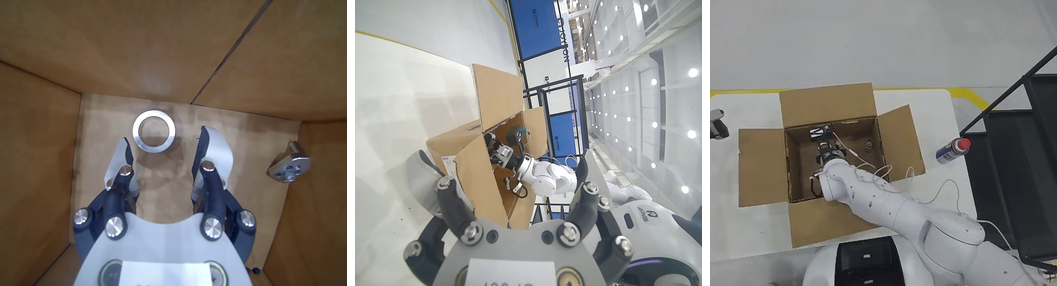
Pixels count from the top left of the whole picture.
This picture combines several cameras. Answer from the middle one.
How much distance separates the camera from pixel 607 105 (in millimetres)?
5531

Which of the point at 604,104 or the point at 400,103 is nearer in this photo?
the point at 400,103

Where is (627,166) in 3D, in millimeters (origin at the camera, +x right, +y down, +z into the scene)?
(4250, 840, 4989)

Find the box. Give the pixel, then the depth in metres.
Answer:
(495, 92), 0.276 metres

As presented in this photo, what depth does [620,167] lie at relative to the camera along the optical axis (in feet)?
17.20

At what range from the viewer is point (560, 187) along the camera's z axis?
38.5cm

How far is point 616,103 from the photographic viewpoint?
5064 millimetres

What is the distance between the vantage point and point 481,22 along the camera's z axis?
171.3 centimetres

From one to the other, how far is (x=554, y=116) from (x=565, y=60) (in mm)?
1266

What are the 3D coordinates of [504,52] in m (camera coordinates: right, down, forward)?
(-0.310, -1.729, 2.355)

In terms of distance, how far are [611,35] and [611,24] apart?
1.006 feet

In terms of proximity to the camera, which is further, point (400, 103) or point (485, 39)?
point (485, 39)

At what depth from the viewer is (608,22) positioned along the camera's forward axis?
12.749 feet

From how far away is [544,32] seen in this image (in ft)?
8.98

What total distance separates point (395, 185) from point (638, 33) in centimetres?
538.7

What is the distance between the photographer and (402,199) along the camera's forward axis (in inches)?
9.75

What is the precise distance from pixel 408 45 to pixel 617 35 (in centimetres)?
558.0

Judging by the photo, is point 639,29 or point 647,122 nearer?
point 639,29
